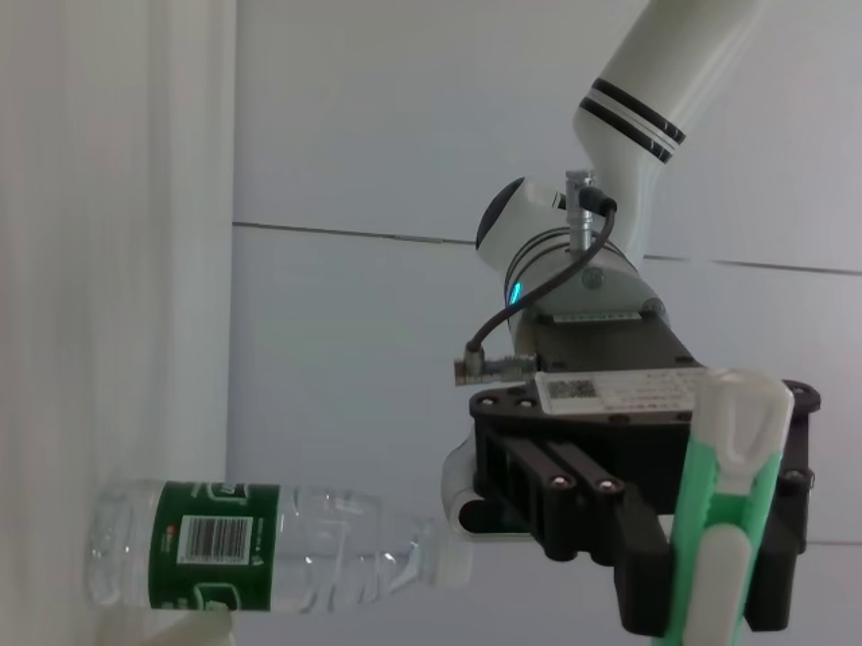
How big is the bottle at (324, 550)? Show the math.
Physical span ≈ 17.4 cm
Endpoints: (90, 542), (470, 556)
Span in pixels = √((470 − 90)² + (556 − 542)²) = 380 px
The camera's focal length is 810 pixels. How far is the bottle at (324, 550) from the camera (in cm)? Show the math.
Distance from the camera = focal length × physical span / span in pixels = 810 × 17.4 / 380 = 37.1 cm
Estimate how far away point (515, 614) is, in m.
0.826
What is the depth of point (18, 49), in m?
0.258
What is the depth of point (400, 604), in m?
0.821
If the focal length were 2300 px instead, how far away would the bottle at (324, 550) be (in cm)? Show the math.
Distance from the camera = focal length × physical span / span in pixels = 2300 × 17.4 / 380 = 105.3 cm
